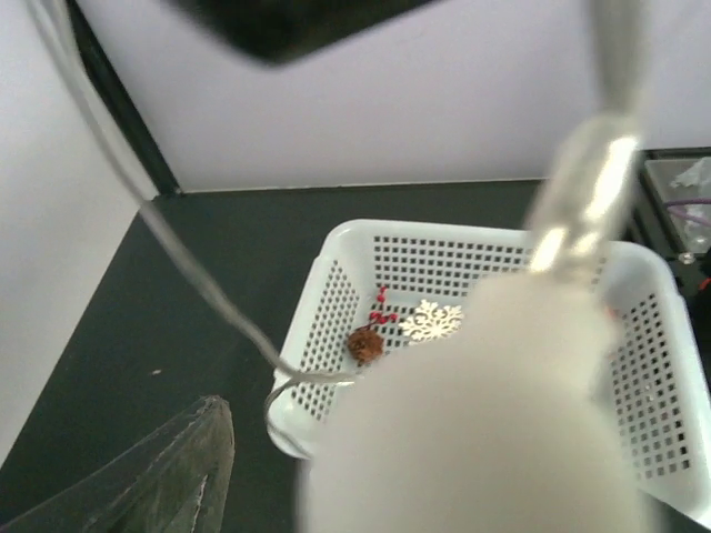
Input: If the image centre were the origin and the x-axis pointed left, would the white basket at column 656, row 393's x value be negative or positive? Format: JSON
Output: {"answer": "negative"}
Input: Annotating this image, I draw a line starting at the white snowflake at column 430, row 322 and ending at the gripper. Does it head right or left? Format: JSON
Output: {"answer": "left"}
